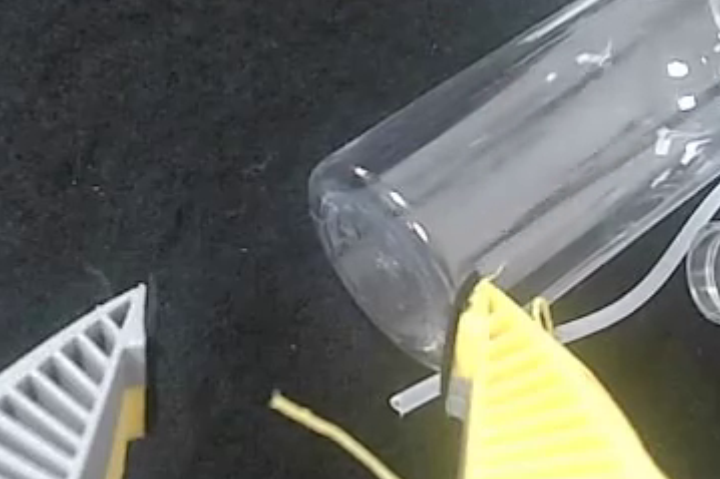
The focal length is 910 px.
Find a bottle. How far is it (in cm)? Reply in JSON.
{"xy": [528, 169], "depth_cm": 14.4}
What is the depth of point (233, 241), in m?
0.174
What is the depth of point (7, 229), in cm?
17.2
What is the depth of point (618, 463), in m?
0.093
